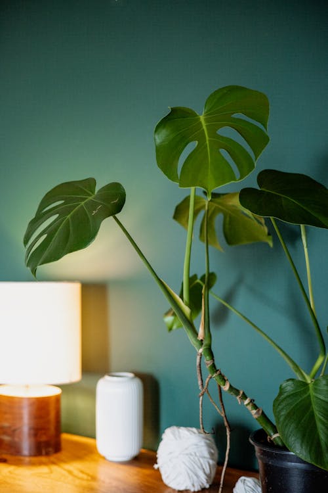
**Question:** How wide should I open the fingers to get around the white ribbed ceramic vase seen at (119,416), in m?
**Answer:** 0.113 m or so.

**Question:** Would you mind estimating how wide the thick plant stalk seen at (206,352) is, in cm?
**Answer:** It's about 1.7 cm across.

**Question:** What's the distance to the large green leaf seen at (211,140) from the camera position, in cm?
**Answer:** It's 156.8 cm away.

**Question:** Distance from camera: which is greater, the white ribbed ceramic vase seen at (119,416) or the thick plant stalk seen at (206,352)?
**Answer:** The white ribbed ceramic vase is the more distant one.

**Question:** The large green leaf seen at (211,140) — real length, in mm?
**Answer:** 231 mm end to end.

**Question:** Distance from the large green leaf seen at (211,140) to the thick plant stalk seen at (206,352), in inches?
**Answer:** Somewhere around 16.2 in.

